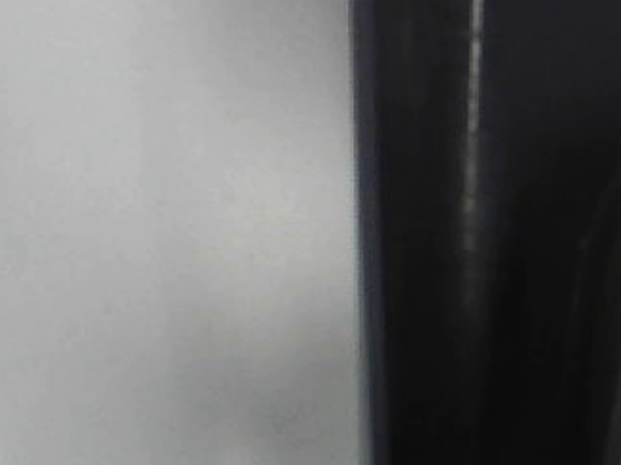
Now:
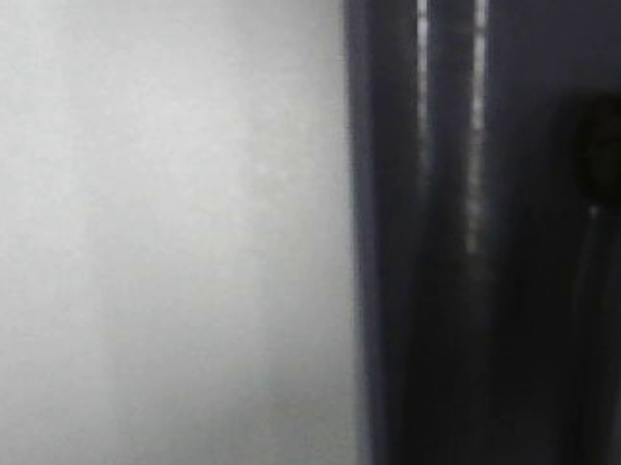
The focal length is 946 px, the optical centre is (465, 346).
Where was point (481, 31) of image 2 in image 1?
moved
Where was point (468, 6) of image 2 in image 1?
moved
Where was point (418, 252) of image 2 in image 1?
moved
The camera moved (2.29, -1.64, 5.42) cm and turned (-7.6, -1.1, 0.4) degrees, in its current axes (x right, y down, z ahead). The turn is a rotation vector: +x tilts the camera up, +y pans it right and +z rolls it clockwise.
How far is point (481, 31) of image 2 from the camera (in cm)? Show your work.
In image 1: it moved, so can't triangulate
Depth ≈ 10.7 cm
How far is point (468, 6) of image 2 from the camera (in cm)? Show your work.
In image 1: it moved, so can't triangulate
Depth ≈ 10.5 cm
